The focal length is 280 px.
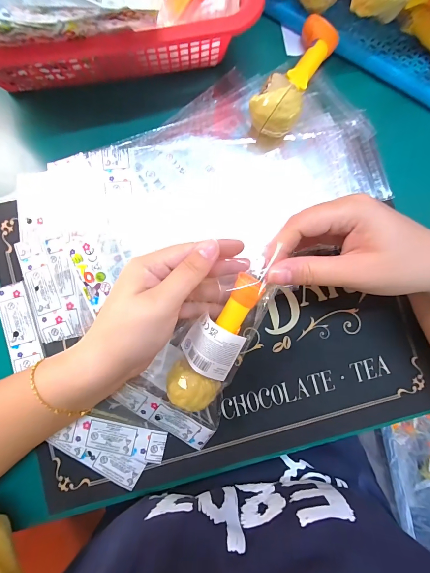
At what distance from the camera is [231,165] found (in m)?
0.27

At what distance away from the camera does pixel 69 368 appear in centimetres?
18.8

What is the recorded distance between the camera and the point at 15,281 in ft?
0.88

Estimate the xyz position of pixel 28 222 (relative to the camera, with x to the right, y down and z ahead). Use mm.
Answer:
(-181, -62, 270)

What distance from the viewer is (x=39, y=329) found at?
26.3 cm

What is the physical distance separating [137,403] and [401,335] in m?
0.26

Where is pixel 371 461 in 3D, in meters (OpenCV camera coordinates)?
(0.369, 0.413, 0.656)

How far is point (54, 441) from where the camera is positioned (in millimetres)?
258

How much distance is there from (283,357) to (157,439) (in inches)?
5.54

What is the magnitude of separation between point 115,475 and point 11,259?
0.741 feet

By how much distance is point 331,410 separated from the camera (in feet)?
0.87

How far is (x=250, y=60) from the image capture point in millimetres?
289

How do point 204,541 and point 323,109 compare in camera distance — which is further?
point 323,109

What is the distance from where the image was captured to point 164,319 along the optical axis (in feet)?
0.62

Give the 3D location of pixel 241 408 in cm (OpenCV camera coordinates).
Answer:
(2.5, 11.6, 26.5)

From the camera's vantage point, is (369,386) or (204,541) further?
(369,386)

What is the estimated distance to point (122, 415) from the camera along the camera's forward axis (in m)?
0.26

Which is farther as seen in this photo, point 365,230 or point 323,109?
point 323,109

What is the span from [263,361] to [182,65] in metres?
0.29

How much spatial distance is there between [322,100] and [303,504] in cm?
36.8

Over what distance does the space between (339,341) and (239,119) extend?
9.50 inches
